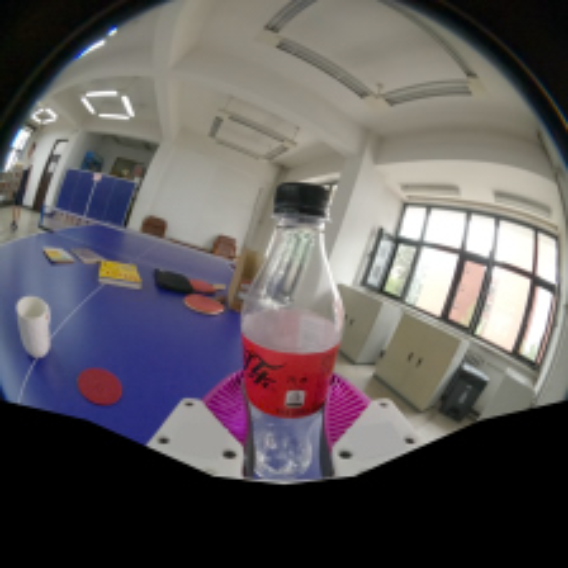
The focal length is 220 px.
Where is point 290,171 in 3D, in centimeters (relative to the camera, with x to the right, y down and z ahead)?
(18.8, -349.5, 630.4)

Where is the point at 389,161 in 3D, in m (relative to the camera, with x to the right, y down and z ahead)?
(1.673, -1.949, 2.848)

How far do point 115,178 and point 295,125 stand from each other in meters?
4.971

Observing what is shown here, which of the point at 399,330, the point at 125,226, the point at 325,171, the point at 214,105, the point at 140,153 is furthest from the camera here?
the point at 140,153

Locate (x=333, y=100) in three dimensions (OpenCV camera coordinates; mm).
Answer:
(763, -2844, 2470)

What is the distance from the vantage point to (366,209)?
11.056 feet

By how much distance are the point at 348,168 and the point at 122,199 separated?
5.688 m

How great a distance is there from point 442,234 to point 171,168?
22.044 ft

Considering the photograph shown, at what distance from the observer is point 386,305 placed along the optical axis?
269.3cm

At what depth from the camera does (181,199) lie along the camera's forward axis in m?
5.448

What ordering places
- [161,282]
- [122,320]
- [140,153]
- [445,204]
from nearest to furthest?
[122,320], [161,282], [445,204], [140,153]

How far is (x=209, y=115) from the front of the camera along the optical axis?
3811mm

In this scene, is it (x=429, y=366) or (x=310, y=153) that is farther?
(x=310, y=153)

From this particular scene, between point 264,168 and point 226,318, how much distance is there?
6.605 metres

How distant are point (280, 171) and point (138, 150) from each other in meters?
5.649

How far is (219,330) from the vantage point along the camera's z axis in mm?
679

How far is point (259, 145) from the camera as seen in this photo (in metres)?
5.190

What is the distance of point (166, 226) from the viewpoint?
16.973 ft

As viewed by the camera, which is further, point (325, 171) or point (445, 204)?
point (325, 171)

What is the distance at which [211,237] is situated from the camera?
20.294ft

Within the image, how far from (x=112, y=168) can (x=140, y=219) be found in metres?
3.803

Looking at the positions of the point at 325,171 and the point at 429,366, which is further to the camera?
the point at 325,171

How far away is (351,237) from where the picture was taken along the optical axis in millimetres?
3373
